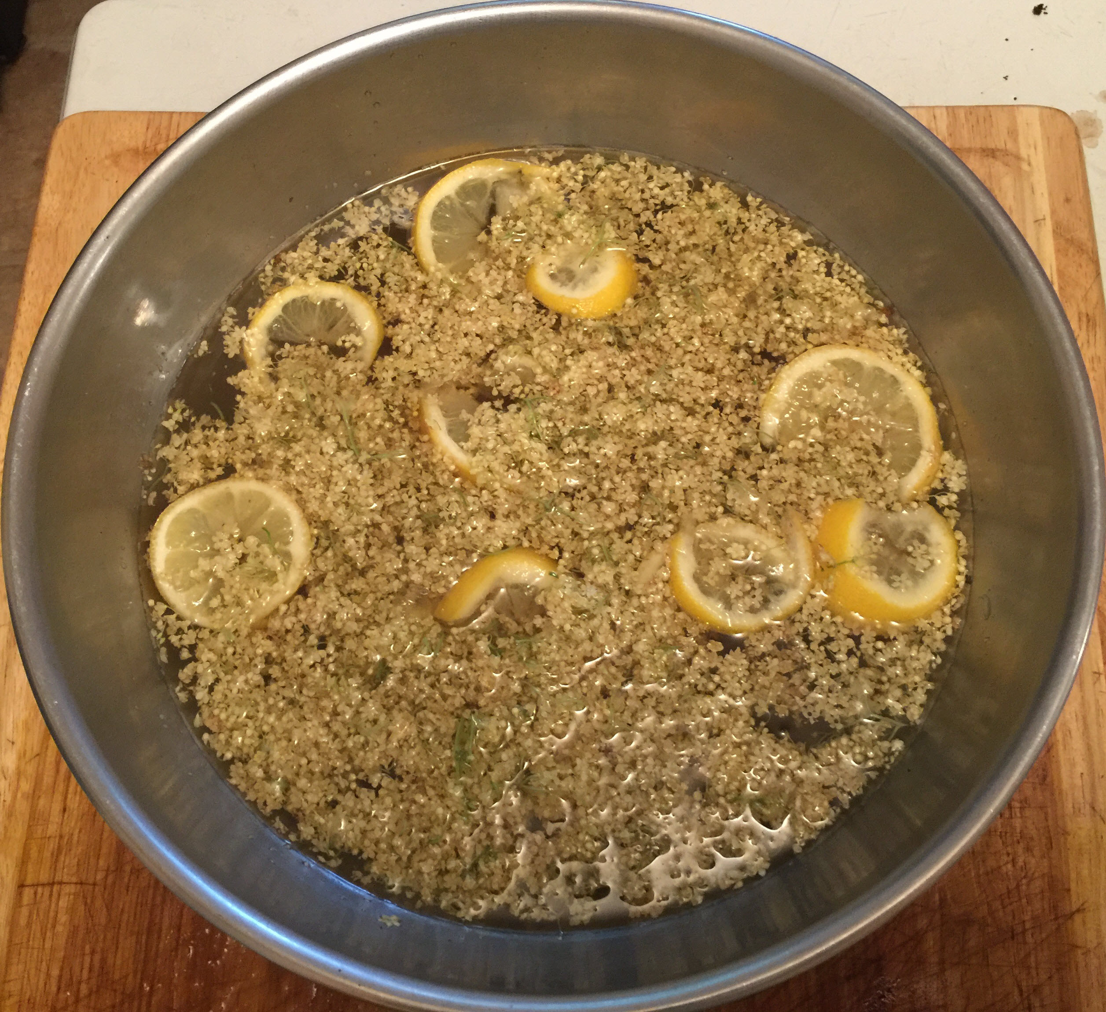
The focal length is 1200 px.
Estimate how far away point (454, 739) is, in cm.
37.5
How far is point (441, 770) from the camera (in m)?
0.374
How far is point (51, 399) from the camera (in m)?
0.358
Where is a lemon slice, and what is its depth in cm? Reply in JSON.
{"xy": [861, 405], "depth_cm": 40.1}
